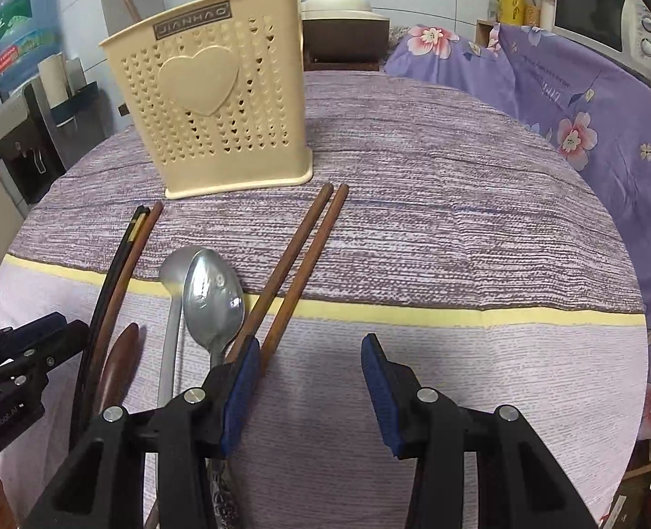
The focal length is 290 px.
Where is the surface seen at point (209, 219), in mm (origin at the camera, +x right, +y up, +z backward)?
(-87, 34, -200)

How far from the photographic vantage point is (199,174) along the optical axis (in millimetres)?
209

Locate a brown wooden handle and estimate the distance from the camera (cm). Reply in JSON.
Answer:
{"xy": [118, 364], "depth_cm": 11.5}

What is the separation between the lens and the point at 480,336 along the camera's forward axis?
0.131 m

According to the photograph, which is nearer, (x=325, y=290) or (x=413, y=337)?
(x=413, y=337)

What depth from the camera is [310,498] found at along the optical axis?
0.088 meters

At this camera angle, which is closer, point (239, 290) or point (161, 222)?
point (239, 290)

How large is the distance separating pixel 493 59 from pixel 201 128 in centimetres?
83.6

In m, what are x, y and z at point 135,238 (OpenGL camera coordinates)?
(-0.147, 0.021, -0.186)

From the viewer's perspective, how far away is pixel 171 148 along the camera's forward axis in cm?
18.8

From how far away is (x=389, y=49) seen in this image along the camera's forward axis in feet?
1.924

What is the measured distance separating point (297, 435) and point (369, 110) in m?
0.351

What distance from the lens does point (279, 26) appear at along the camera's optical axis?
0.404 ft

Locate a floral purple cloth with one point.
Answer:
(588, 123)

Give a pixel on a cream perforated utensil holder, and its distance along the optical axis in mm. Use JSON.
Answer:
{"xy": [217, 109], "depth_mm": 166}

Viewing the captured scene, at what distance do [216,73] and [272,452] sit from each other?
21.3 centimetres

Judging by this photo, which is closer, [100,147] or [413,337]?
[413,337]

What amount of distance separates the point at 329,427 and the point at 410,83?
511 mm

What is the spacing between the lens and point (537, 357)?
0.117 meters

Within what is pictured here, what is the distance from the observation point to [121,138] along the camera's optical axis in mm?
361
